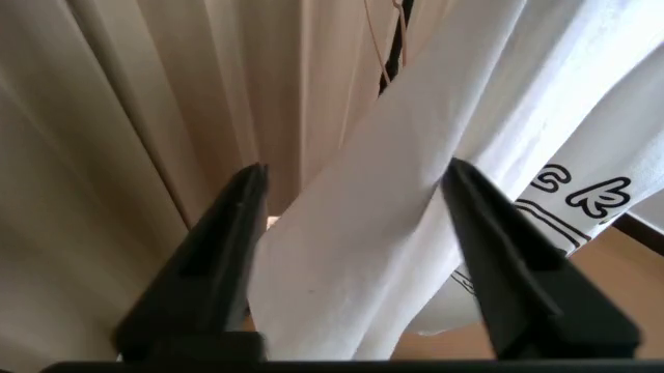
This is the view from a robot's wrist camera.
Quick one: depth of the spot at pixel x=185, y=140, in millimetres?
Roughly 702 mm

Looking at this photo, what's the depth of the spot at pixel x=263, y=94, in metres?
Roughly 0.776 m

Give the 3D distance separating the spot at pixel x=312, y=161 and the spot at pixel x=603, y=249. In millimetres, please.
Roughly 1259 mm

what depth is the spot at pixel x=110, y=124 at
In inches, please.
Roughly 21.9 in

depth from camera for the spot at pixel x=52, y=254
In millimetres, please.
Roughly 638 mm

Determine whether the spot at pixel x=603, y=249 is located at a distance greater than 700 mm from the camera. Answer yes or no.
Yes

